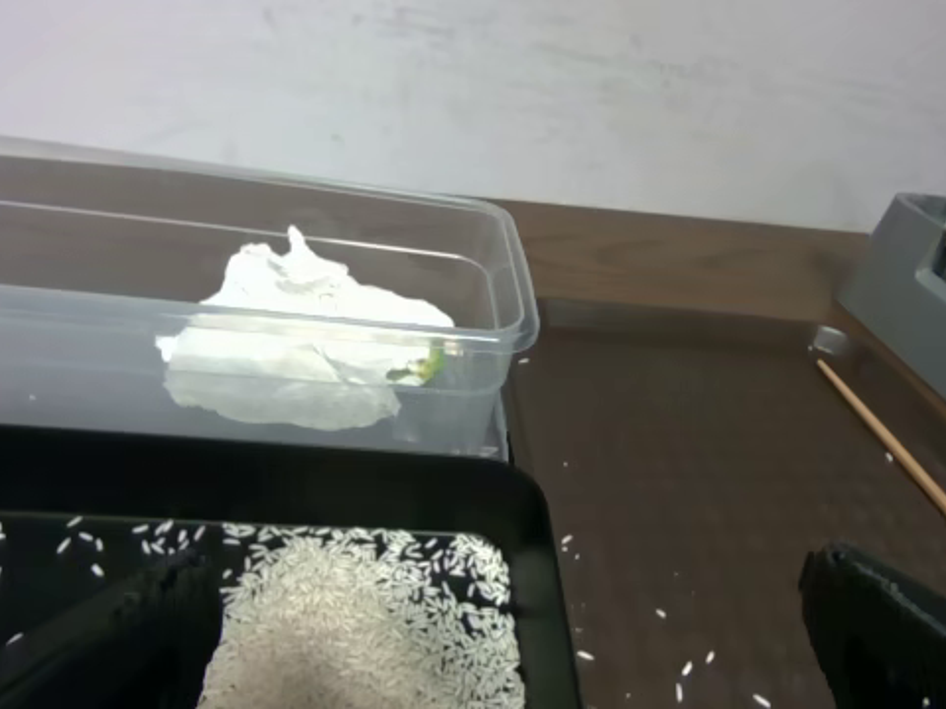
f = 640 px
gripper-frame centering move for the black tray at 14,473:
Left: 19.4 cm, down: 8.0 cm.
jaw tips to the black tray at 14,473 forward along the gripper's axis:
13.2 cm.
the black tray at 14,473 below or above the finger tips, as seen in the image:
Above.
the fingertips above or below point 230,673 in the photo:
Above.
